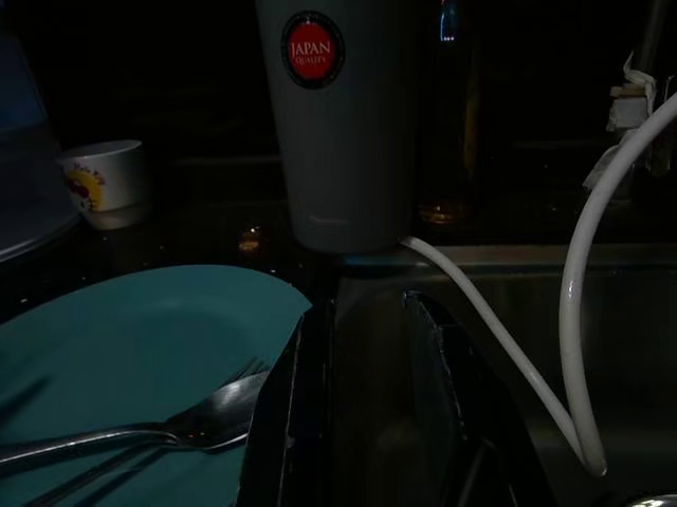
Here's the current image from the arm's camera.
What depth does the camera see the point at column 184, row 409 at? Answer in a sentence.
The point at column 184, row 409 appears at a camera distance of 8.3 inches.

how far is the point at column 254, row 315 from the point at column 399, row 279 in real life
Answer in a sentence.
In the real scene, the point at column 399, row 279 and the point at column 254, row 315 are separated by 6.2 inches, point to point.

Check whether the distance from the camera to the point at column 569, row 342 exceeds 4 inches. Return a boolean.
True

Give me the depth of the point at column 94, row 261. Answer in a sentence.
The distance between the lens and the point at column 94, row 261 is 15.4 inches.

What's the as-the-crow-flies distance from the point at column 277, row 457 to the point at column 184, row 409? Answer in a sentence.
A string stretched from the point at column 277, row 457 to the point at column 184, row 409 would measure 6.7 inches.

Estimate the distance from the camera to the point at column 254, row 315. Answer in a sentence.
The distance between the lens and the point at column 254, row 315 is 10.8 inches.

